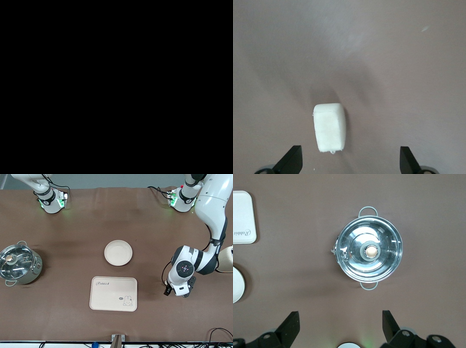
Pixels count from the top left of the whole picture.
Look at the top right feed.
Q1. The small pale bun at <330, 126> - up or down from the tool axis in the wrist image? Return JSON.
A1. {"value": "up"}

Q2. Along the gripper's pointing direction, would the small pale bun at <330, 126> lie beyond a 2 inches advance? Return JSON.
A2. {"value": false}

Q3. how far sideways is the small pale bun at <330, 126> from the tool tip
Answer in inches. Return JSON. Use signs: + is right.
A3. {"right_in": -1.0}

